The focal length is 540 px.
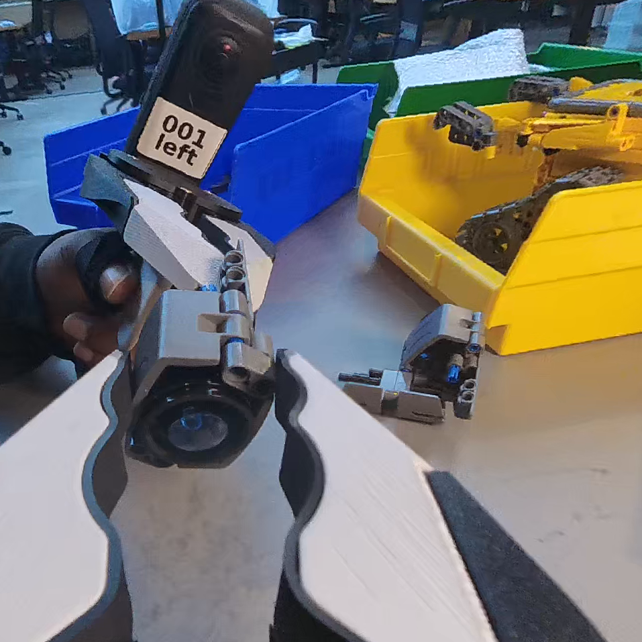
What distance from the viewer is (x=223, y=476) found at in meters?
0.259

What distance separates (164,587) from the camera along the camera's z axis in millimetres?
200

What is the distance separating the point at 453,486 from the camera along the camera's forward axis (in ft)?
0.306

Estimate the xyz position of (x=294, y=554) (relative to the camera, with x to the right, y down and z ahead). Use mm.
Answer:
(-4, 34, 74)

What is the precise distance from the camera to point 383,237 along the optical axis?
0.450 metres

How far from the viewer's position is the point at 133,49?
9.697ft

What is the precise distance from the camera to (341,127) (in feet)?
1.908

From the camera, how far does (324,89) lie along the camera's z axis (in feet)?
2.166

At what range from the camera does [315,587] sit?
2.72 inches

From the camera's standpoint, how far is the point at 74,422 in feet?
0.314
